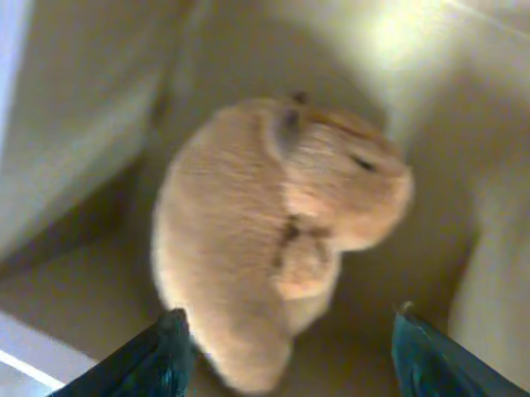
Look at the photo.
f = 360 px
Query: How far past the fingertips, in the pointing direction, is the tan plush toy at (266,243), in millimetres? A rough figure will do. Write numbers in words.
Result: Thirty-seven millimetres.
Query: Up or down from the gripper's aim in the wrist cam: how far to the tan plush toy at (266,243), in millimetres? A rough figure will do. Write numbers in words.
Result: Up three millimetres.
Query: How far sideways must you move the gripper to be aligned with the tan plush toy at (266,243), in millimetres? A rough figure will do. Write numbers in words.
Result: Left ten millimetres.
